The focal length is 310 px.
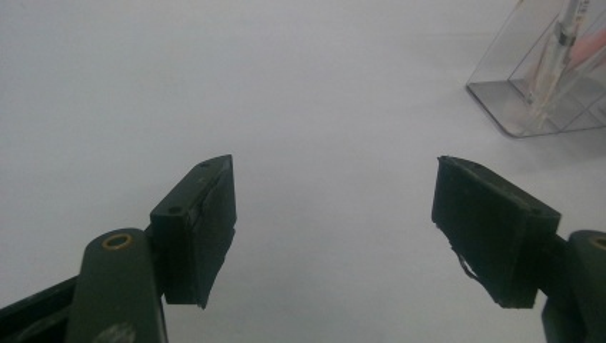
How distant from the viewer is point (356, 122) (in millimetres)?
201

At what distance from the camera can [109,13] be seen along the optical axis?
9.59 inches

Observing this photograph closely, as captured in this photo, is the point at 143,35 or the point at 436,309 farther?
the point at 143,35

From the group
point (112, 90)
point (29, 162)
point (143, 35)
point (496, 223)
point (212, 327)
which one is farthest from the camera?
point (143, 35)

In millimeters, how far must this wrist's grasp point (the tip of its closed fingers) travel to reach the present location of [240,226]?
58

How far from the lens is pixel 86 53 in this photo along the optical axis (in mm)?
211

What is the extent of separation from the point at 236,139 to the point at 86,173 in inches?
3.04

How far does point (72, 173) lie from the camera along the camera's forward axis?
0.504 feet

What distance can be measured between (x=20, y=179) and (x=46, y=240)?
40mm

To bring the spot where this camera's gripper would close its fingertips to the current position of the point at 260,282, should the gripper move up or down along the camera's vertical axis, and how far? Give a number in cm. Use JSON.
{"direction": "down", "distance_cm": 4.5}

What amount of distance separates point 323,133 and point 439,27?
0.197 m

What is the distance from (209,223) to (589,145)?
0.264m

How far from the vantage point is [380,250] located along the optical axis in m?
0.148

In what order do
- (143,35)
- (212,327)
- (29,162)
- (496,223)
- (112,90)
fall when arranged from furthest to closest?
(143,35), (112,90), (29,162), (212,327), (496,223)

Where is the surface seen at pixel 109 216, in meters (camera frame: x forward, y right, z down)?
(0.142, -0.089, 0.021)

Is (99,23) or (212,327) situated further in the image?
(99,23)

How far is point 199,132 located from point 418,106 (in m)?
0.148

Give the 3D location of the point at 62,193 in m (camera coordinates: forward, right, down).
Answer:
(0.146, -0.115, 0.010)

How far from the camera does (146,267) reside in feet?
0.188

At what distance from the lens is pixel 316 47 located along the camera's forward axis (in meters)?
0.250

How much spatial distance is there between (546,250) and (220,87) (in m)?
0.190

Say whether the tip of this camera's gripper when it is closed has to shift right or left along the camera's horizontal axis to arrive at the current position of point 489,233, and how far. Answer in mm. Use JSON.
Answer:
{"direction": "right", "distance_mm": 37}

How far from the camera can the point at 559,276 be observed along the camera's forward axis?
64mm

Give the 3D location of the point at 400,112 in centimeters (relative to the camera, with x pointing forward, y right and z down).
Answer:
(21.2, 6.7, -4.1)

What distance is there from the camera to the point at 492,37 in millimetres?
298

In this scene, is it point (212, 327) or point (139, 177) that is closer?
point (212, 327)

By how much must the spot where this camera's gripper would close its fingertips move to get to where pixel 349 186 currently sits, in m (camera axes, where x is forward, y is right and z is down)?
(0.057, 0.015, 0.006)
